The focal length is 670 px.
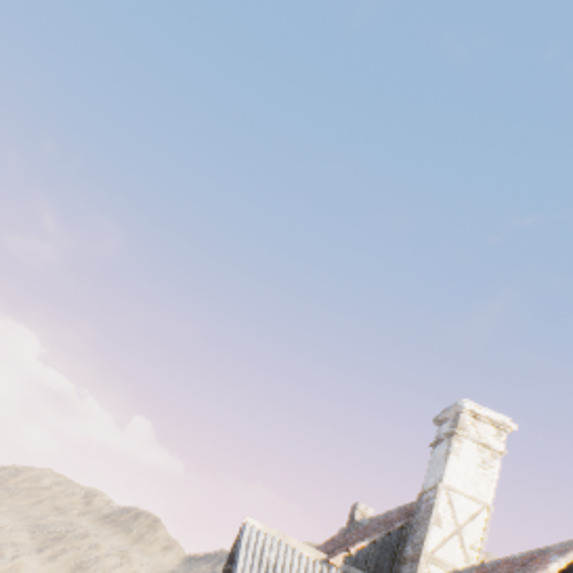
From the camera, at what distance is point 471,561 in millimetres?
16312

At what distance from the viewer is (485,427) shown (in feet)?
59.6

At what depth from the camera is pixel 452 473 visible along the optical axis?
680 inches

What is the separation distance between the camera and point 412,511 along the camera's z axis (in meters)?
18.8

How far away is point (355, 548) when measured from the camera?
16741mm

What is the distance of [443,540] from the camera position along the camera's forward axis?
53.7ft

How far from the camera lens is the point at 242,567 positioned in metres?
15.3

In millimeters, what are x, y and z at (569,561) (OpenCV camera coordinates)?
(3898, 4019, 10601)

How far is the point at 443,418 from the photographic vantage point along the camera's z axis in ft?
61.7

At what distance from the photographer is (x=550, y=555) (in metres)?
11.0
